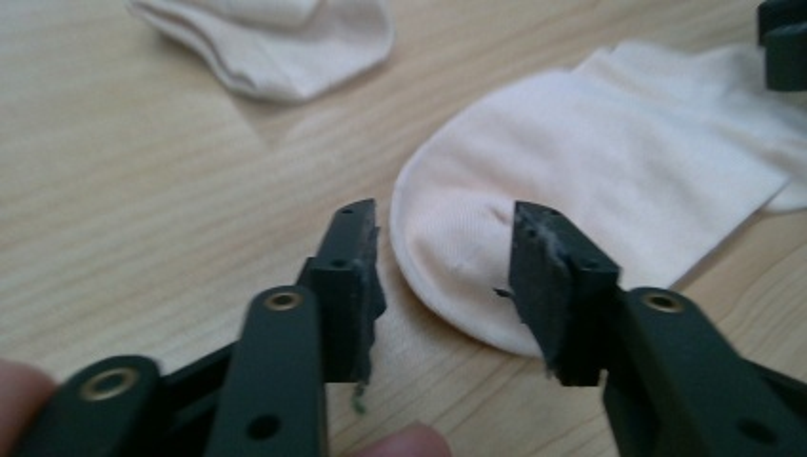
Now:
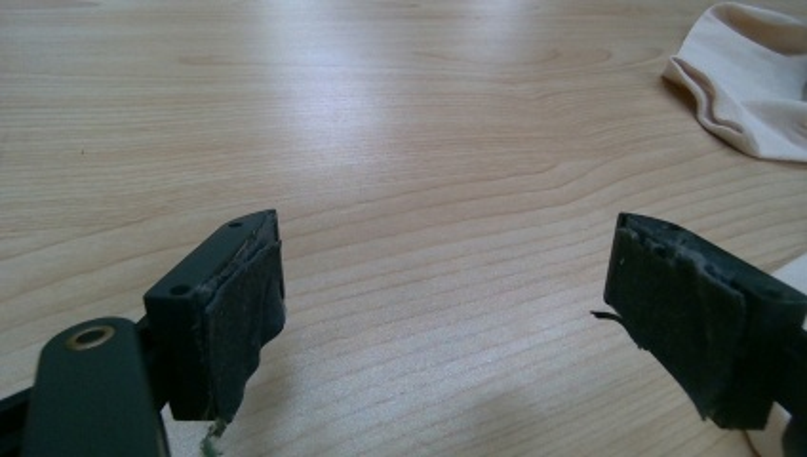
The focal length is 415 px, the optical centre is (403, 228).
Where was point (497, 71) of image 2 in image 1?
out of view
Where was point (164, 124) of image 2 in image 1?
out of view
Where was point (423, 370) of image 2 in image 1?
hidden
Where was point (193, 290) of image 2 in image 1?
on the gripper
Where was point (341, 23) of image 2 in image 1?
out of view
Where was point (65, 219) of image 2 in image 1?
out of view
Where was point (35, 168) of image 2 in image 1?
out of view
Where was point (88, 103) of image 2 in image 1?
out of view
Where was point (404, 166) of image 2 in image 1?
[111, 131]
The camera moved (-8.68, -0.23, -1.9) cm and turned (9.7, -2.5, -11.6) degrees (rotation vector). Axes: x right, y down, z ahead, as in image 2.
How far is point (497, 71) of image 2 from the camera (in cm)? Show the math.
Match in image 1: out of view, so can't triangulate
Depth by eye ≈ 23.0 cm
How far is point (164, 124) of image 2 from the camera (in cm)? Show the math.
Match in image 1: out of view, so can't triangulate
Depth by eye ≈ 15.8 cm
